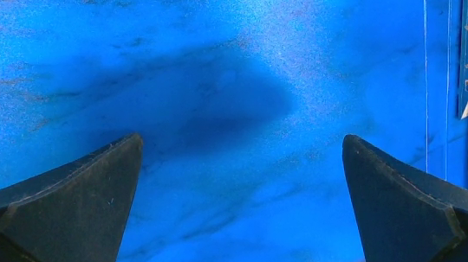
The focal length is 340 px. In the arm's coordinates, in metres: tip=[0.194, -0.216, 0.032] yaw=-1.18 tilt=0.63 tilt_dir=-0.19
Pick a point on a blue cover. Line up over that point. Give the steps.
Blue cover: at (241, 26)
Spot straight below the gripper: (227, 124)
Error right in the picture ≈ 0.007 m
Error up in the picture ≈ 0.048 m
Picture right, in the arm's axes = (cos(yaw), sin(yaw)) = (cos(-1.18), sin(-1.18)) = (0.381, -0.925)
Picture up, in the arm's axes = (-sin(yaw), cos(yaw)) = (0.925, 0.381)
Move = error right × picture right + error up × picture up = 0.007 × (0.381, -0.925) + 0.048 × (0.925, 0.381) = (0.047, 0.012) m
Goal = tip + move = (0.194, -0.216) + (0.047, 0.012) = (0.241, -0.204) m
Length of the move = √(0.047² + 0.012²) = 0.049 m
Lined up before the move (within 0.02 m)? 0.049 ≥ 0.02, so no
